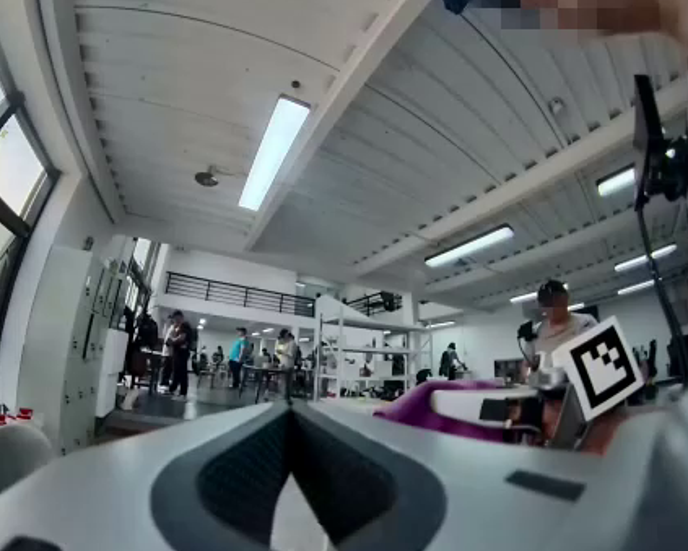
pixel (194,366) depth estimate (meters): 3.50
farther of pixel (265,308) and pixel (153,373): pixel (265,308)
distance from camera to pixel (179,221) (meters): 2.84
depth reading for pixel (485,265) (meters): 4.06
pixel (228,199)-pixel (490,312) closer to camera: pixel (228,199)
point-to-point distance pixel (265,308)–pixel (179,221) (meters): 2.12
